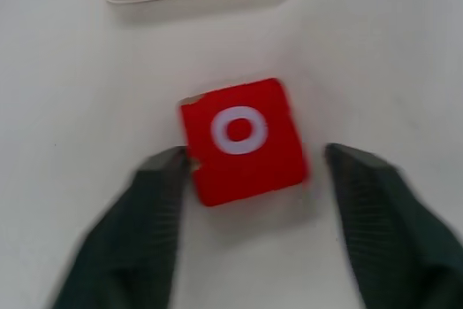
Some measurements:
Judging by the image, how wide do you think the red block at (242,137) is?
0.03 m
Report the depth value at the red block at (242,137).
0.10 m
